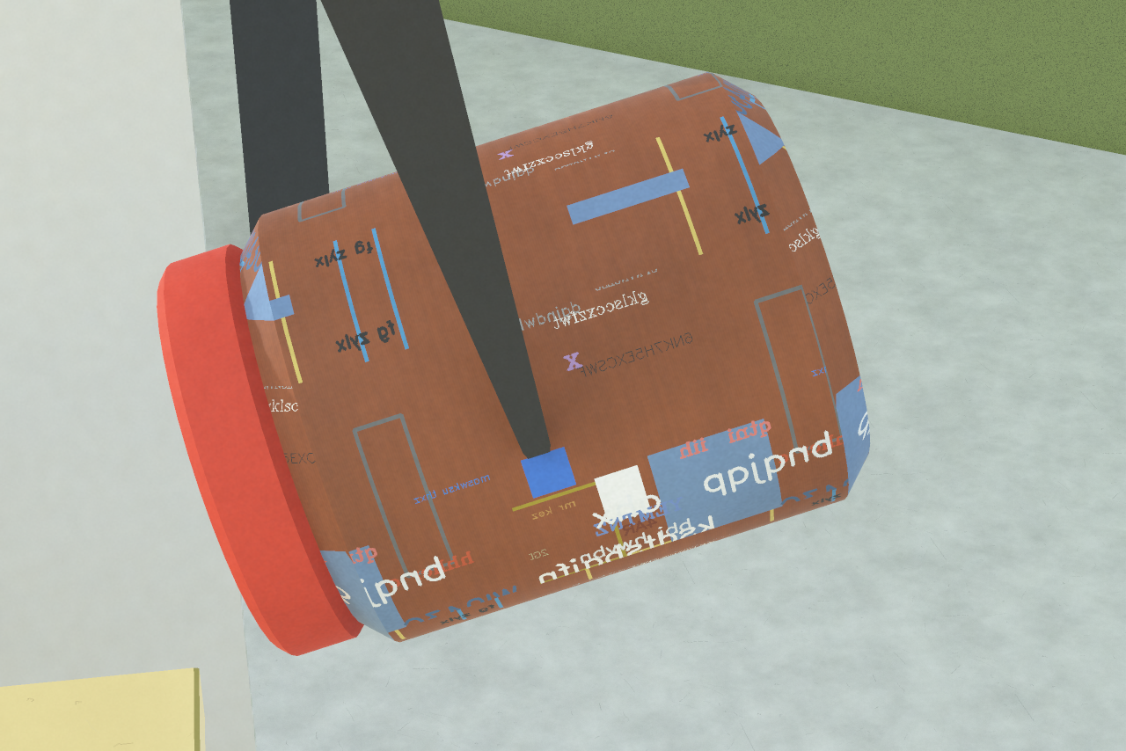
Prompt: How far away from the viewer does the jar seen at (628, 358) sit?
Response: 0.340 m

Prompt: Distance from the spot at pixel (946, 508) to the spot at pixel (786, 241)?
Response: 2.265 m

Prompt: The spot at pixel (837, 280) vs the spot at pixel (682, 74), which is nearer the lens?
Response: the spot at pixel (837, 280)

Prompt: How far away from the viewer does the spot at pixel (758, 297) sit?
Response: 0.340 m

Prompt: Which object has the greater depth, the spot at pixel (715, 473) or the spot at pixel (946, 508)?
Response: the spot at pixel (946, 508)

Prompt: Say the depth of the spot at pixel (786, 241).
Response: 0.341 m

